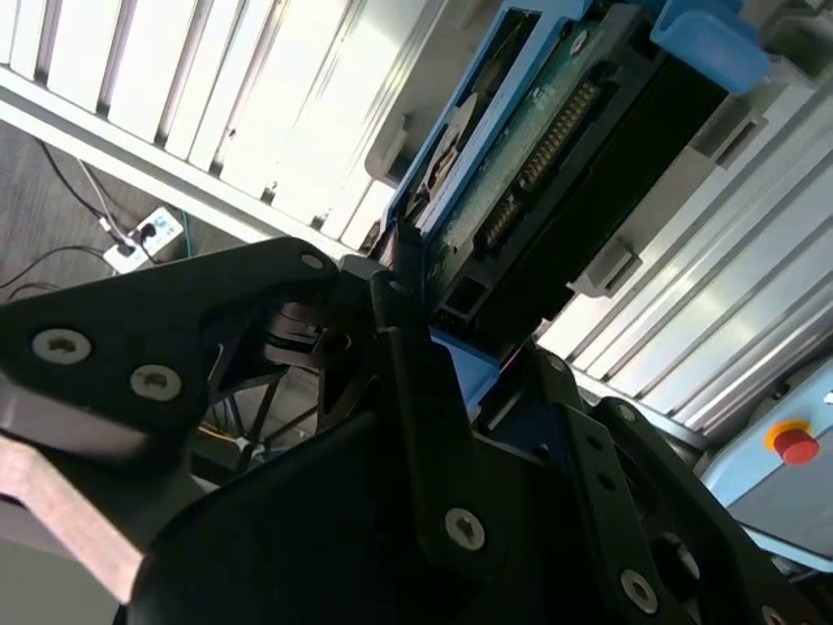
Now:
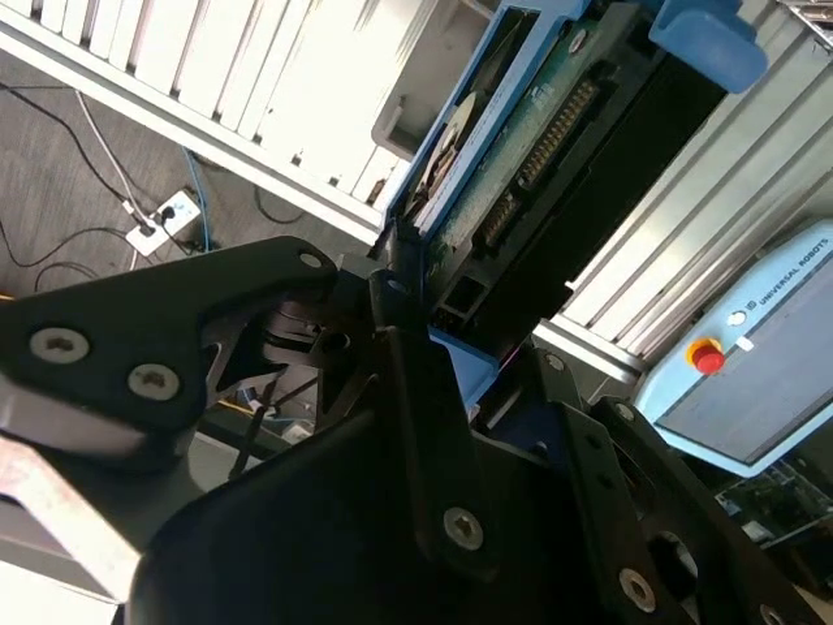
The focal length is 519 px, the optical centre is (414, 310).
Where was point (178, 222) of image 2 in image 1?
[159, 240]
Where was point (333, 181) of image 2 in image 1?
[317, 223]
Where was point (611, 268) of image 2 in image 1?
[671, 331]
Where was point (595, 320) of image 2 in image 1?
[646, 391]
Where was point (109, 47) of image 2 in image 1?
[9, 48]
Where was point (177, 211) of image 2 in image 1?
[158, 229]
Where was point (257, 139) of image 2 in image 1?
[215, 169]
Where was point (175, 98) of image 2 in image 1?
[104, 117]
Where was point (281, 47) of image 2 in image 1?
[243, 49]
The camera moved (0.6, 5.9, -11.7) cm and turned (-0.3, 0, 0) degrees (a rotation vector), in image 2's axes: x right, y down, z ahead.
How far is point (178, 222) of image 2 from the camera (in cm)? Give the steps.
Match in image 1: (159, 240)
Lens distortion: small
Without the rotation = (159, 240) rotated by (0.3, 0, 0) degrees = (159, 237)
Parallax in x = 159 - 178 = -19 px
Pixels from centre = 159 - 414 = -255 px
Depth = (focal length * move right - pixels from centre * move ahead) / parallax = (519 * 0.6 - (-255) * (-11.7)) / (-19) = (311.4 - 2983.5) / (-19) = -2672.1 / (-19) = 140.6 cm
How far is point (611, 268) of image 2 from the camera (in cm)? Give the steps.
Match in image 1: (671, 331)
Lens distortion: small
Without the rotation = (671, 331) rotated by (0.3, 0, 0) degrees = (671, 328)
Parallax in x = 671 - 611 = 60 px
Pixels from centre = 671 - 414 = 257 px
Depth = (focal length * move right - pixels from centre * move ahead) / parallax = (519 * 0.6 - 257 * (-11.7)) / 60 = (311.4 - (-3006.9)) / 60 = 3318.3 / 60 = 55.3 cm
